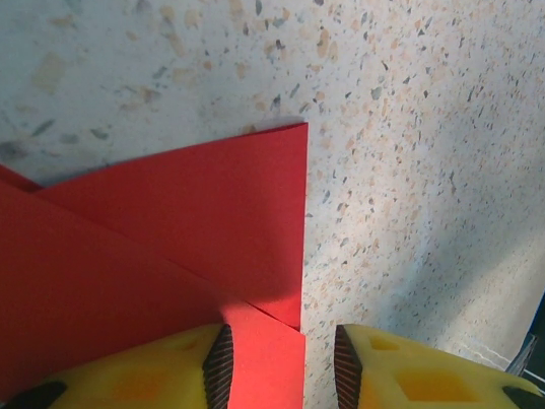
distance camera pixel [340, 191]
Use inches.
4.2 inches
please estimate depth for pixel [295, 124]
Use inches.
3.4 inches
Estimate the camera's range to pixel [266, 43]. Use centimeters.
7.4 centimeters
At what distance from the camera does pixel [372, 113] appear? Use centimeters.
10.5 centimeters
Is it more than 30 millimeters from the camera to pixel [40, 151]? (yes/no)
yes
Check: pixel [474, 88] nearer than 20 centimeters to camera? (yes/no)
yes
